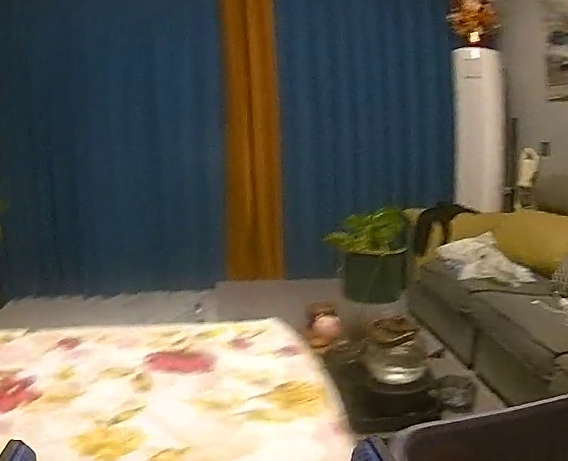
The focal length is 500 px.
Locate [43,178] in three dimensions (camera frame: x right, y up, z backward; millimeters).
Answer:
(-1579, 392, -3087)

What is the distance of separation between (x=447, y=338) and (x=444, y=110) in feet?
5.844

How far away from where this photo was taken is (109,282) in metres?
3.260

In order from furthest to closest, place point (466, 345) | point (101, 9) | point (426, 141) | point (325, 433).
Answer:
point (426, 141)
point (101, 9)
point (466, 345)
point (325, 433)

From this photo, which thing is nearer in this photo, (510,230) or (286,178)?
(510,230)

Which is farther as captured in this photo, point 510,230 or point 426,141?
point 426,141

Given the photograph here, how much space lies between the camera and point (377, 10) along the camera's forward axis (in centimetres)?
329.6

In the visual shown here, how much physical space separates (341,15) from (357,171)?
3.612ft

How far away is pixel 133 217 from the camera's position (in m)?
3.233

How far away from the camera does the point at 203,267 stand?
335.4 cm

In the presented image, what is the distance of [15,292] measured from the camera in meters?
3.146

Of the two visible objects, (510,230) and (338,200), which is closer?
(510,230)

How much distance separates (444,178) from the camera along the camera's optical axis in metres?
3.503

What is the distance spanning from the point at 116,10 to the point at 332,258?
2243mm

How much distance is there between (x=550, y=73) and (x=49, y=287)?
3.678 metres

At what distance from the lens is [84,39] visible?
9.905 feet

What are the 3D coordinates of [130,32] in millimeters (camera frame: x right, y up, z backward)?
(-951, 1356, -3072)

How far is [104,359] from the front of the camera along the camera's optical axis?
0.526 meters

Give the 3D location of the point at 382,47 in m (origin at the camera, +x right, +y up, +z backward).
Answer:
(0.719, 1.293, -3.332)

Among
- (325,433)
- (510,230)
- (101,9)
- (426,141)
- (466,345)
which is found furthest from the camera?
(426,141)

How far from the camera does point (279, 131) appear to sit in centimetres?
331.2

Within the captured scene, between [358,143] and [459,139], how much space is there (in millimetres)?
719

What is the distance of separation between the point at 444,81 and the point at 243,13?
4.813 ft
